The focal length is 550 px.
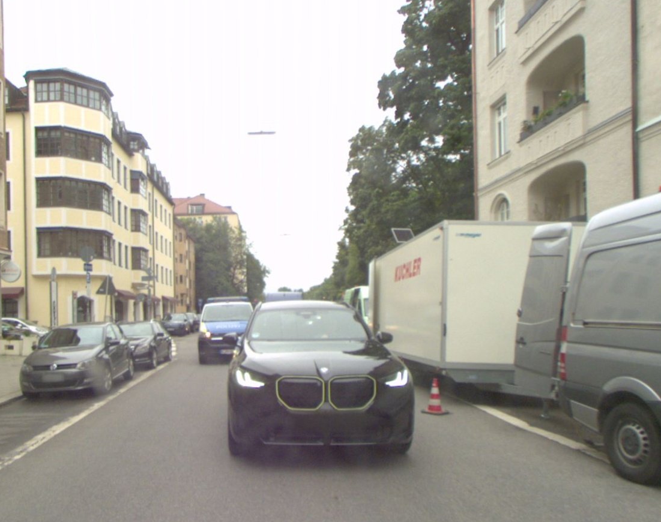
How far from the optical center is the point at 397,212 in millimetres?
35684

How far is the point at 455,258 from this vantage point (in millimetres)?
9042

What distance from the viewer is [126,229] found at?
41230 millimetres

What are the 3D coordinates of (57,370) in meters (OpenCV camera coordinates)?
(-5.06, 1.98, 9.15)

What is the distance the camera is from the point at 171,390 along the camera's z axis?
1120 centimetres

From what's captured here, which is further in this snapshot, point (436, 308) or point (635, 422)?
point (436, 308)

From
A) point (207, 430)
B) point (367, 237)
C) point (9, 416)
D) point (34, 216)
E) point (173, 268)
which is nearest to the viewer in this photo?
point (207, 430)

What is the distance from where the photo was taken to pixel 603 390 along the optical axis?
5571 millimetres

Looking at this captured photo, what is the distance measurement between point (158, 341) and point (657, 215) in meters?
13.3

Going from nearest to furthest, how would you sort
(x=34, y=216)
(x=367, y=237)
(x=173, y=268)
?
(x=34, y=216), (x=367, y=237), (x=173, y=268)

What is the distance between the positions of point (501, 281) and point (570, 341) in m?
2.84

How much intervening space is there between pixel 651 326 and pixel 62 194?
131ft

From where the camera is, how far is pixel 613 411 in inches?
221

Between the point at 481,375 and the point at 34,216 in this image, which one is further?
the point at 34,216

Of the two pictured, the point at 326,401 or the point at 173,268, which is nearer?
the point at 326,401

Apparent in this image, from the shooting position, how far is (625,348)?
5.42 metres

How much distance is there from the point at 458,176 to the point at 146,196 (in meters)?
25.0

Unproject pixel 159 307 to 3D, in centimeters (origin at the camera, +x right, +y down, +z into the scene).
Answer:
(-1866, 492, 5584)

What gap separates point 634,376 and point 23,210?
116 ft

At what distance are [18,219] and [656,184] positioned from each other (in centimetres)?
3250

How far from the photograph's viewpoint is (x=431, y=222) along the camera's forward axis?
3788cm

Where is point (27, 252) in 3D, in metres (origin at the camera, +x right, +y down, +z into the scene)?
(-19.48, -0.65, 32.06)

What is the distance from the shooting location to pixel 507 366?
352 inches
